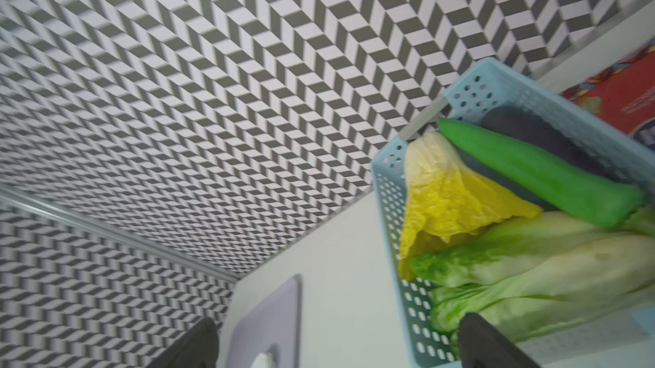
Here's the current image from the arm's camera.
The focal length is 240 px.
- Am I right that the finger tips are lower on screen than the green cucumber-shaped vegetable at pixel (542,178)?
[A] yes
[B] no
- [A]
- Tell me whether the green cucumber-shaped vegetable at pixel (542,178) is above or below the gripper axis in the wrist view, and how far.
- 5 millimetres up.
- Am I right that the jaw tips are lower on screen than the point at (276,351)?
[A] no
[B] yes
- [A]
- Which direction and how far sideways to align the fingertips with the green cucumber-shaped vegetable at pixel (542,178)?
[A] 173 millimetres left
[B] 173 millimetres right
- [B]
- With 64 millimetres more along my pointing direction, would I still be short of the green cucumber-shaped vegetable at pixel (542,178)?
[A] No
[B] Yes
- [B]
